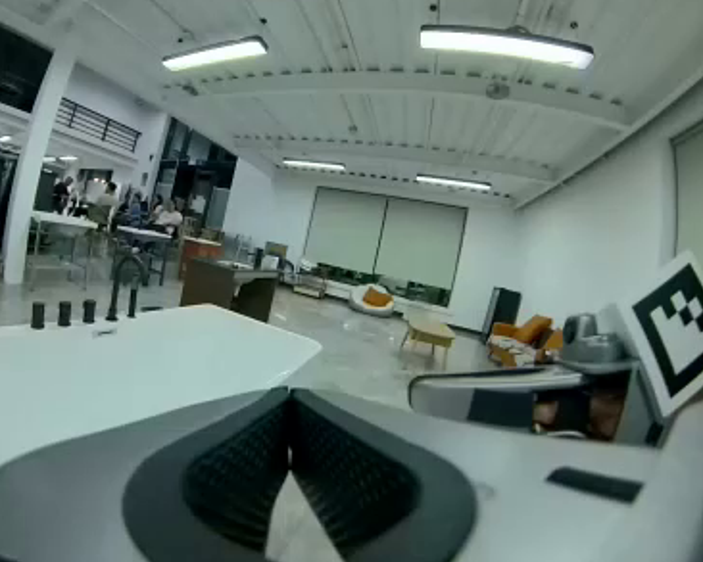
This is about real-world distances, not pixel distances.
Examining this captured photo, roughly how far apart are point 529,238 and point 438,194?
1926 millimetres

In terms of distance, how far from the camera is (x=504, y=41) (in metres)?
1.51

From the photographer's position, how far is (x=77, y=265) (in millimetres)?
2463

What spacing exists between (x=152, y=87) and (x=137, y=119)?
2396 mm

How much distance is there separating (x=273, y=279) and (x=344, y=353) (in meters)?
1.22

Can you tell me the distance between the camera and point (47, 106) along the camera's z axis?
163.8 centimetres

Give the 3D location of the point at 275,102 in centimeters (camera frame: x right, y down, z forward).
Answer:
(-96.9, -247.4, 345.6)

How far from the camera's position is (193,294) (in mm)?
2110

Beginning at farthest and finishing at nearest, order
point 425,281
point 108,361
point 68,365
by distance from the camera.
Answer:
point 425,281 > point 108,361 > point 68,365

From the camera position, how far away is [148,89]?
2.81m

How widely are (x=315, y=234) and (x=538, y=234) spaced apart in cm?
420.5

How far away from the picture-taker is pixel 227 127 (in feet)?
14.54

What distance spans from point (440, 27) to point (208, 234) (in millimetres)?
5090

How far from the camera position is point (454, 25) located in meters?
1.53

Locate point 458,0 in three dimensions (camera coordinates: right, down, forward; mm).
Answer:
(871, -1911, 1513)

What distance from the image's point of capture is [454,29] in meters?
1.53

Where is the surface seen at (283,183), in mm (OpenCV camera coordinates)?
(-1388, -2058, 5724)

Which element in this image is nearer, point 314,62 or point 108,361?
point 108,361

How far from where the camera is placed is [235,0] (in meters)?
1.61

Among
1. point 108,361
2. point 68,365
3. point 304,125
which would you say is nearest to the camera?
point 68,365

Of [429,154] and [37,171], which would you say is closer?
[37,171]

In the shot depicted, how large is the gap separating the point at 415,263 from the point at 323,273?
6.132ft

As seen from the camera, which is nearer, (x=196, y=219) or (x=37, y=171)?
(x=37, y=171)
